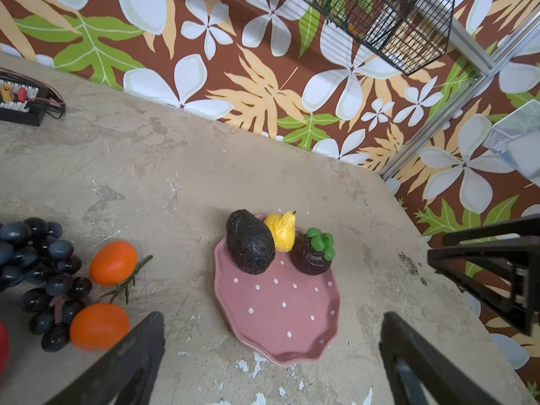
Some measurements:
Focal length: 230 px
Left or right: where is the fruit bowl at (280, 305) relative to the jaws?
right

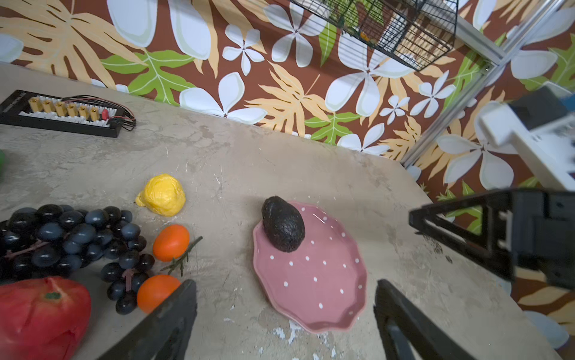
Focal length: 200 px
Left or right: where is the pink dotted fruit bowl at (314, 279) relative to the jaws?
right

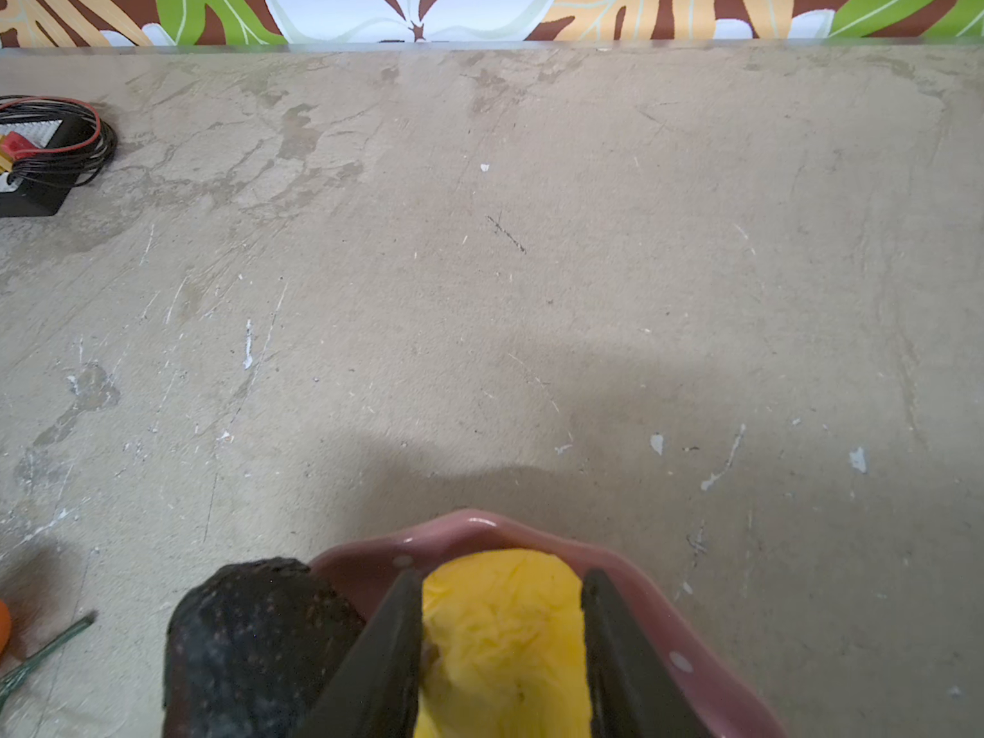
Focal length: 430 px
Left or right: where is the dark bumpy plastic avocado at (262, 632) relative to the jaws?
left

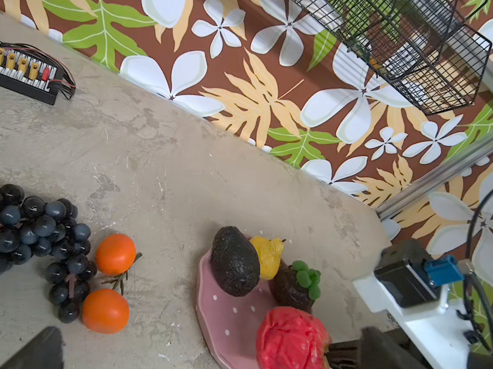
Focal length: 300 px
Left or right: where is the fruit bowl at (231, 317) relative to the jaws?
right

